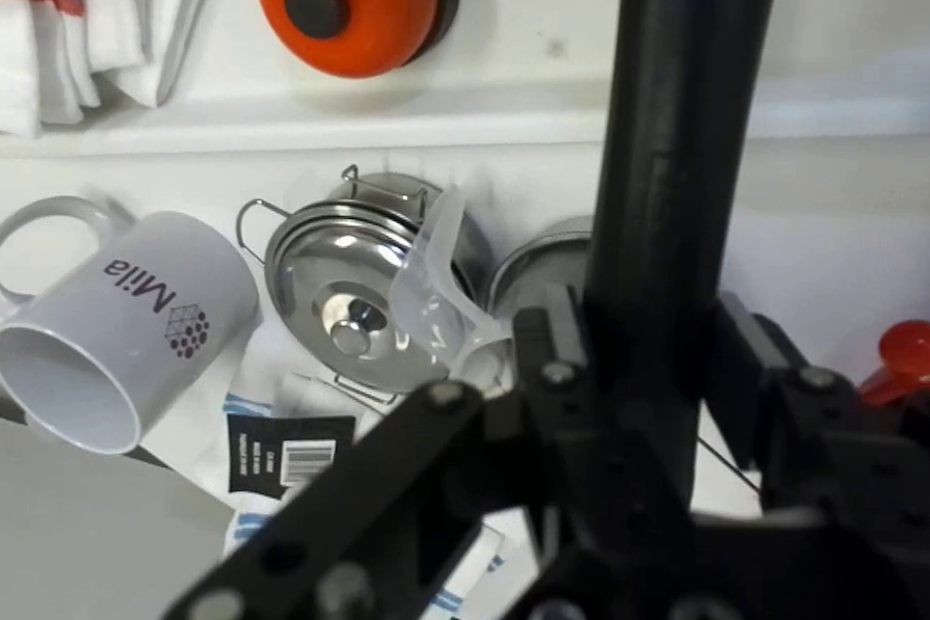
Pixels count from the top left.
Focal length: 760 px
The Mila mug appears at a camera distance of 34.4 centimeters.
Width-wise, the Mila mug comes in at 12.2 centimeters.
